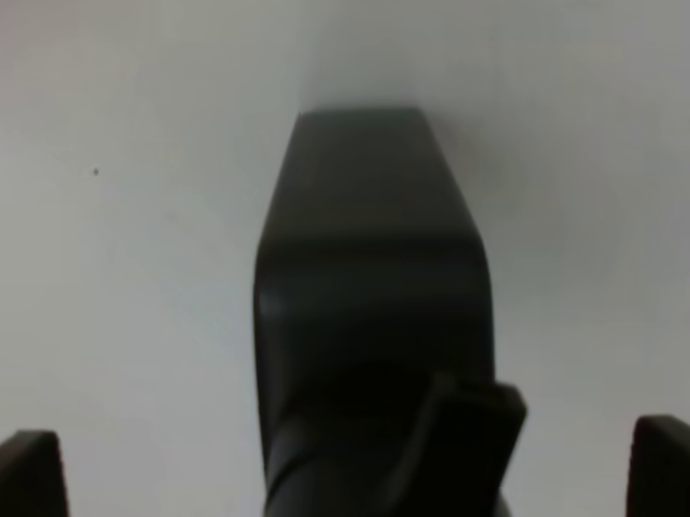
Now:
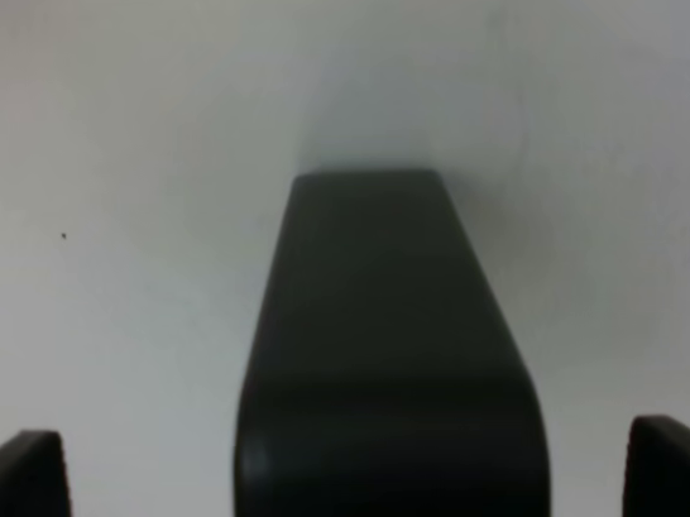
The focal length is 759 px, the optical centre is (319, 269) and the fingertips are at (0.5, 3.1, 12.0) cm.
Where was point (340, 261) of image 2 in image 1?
[333, 165]
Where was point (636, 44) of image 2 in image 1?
out of view
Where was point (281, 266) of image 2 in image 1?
[284, 171]
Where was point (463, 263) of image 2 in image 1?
[433, 165]
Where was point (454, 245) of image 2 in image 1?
[428, 155]
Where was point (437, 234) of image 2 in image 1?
[415, 148]
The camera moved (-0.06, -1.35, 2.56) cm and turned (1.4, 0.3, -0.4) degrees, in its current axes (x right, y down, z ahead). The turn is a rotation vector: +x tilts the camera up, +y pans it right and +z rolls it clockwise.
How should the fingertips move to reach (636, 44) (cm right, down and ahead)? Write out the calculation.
In image 1: out of view, so can't triangulate
Depth ≈ 15.8 cm
Right of the camera = (x − centre x) × depth / focal length = (636 − 319) × 15.8 / 759 = 6.6 cm
Down from the camera = (y − centre y) × depth / focal length = (44 − 269) × 15.8 / 759 = -4.7 cm
Offset = (right, down, depth) − fingertips = (6.6, -4.7, 15.8) − (0.5, 3.1, 12.0) = (6.1, -7.8, 3.8) cm
Between the fingers? no
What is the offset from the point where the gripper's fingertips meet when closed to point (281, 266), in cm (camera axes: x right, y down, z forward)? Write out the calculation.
In image 1: (284, 171)
Lens distortion: small
With the camera's turn undone = (284, 171) rotated by (-1.4, -0.3, 0.4) degrees = (281, 190)
Shift in y = 190 − 266 = -76 px
Pixels from centre = 190 − 269 = -79 px
Depth = (focal length × move down − pixels from centre × move ahead) / shift = (759 × (-1.35) − (-79) × 2.56) / (-76) = (-1024.65 − (-202.24)) / (-76) = -822.41 / (-76) = 10.8 cm
Right of the camera = (x − centre x) × depth / focal length = (281 − 319) × 10.8 / 759 = -0.5 cm
Down from the camera = (y − centre y) × depth / focal length = (266 − 269) × 10.8 / 759 = 0.0 cm
Offset = (right, down, depth) − fingertips = (-0.5, 0.0, 10.8) − (0.5, 3.1, 12.0) = (-1.0, -3.1, -1.2) cm
Between the fingers? no
